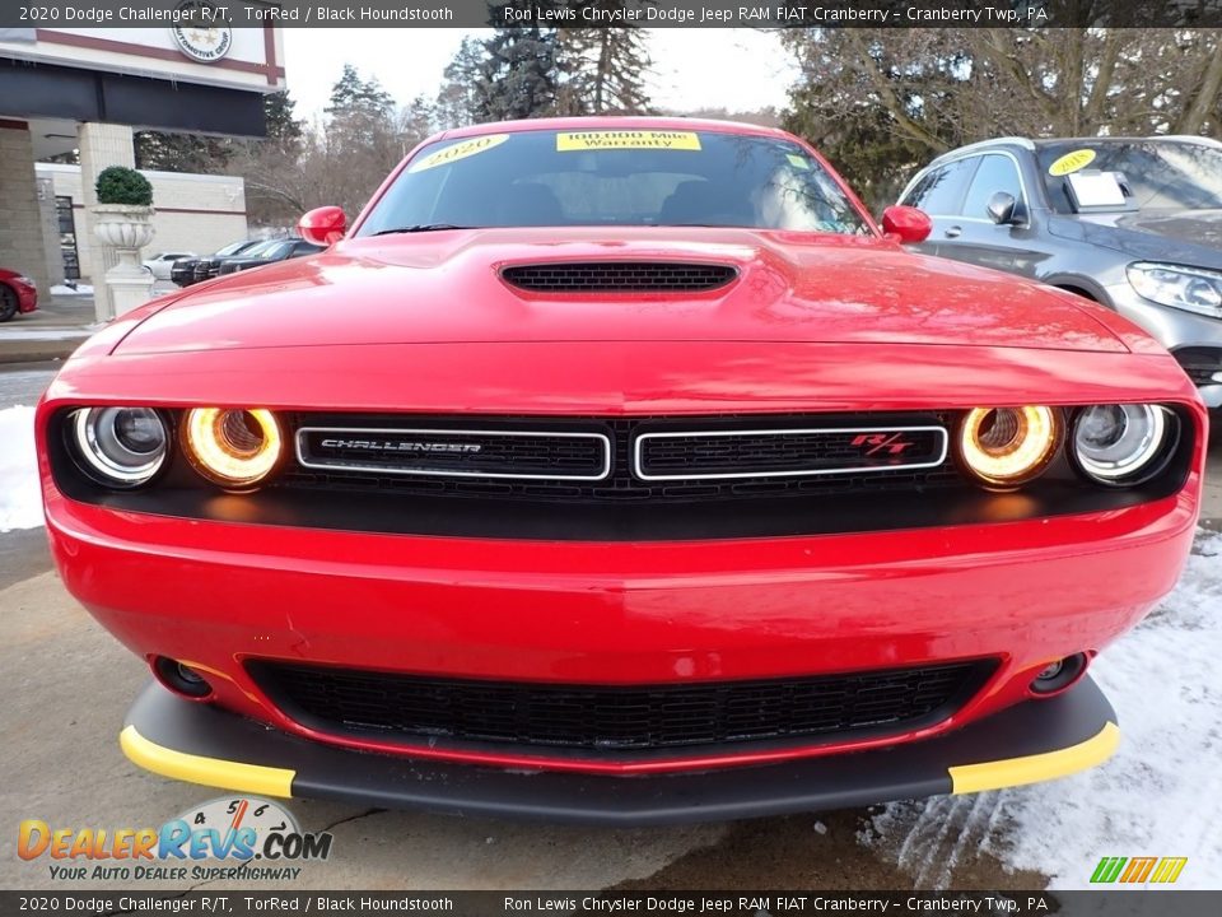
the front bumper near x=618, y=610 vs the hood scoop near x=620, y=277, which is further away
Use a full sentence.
Ranking the front bumper near x=618, y=610 and the hood scoop near x=620, y=277 by depth, the farther comes out as the hood scoop.
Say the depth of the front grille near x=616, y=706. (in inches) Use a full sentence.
Relative to the camera, the front grille near x=616, y=706 sits at a depth of 69.8 inches.
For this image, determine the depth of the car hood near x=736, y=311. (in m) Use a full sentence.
The car hood near x=736, y=311 lies at roughly 1.821 metres from the camera.
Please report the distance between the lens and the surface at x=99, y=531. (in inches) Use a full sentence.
From where the picture was taken, the surface at x=99, y=531 is about 68.3 inches away.
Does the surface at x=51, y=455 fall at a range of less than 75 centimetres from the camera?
No
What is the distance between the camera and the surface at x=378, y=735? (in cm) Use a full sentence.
The z-distance from the camera to the surface at x=378, y=735 is 181.1 centimetres.
